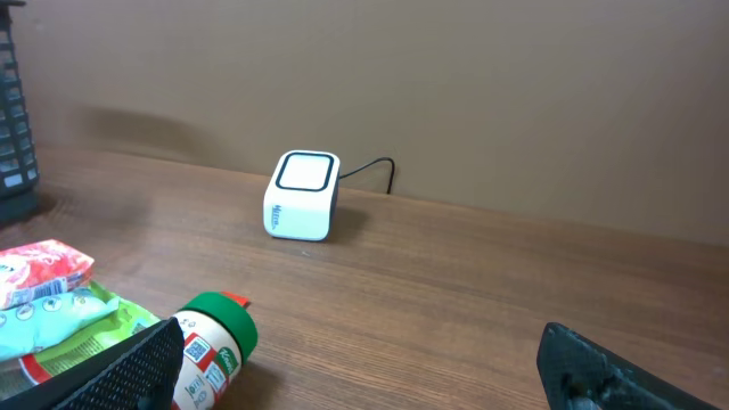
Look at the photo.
What is the lateral distance, with direction, from the gripper tips to the green lid seen at (211, 303)? Tell me briefly.
=> For the green lid seen at (211, 303): 10.9 centimeters left.
Is the green packet seen at (26, 370) to your left, gripper-wise?
=> yes
lateral offset of the red-orange packet seen at (43, 267) from the gripper fingers? Tell me briefly.
=> 26.1 centimeters left.
How far forward is the red-orange packet seen at (43, 267), measured from the fingertips along where the gripper points? Tell me briefly.
=> 17.7 centimeters forward.
If the gripper moves 30 centimeters in the direction it points, is it still short of the green lid seen at (211, 303), or not?
=> no
Suppose you drive the end effector forward by 10 centimeters. Would you still come up short of the green packet seen at (26, 370)?
=> yes
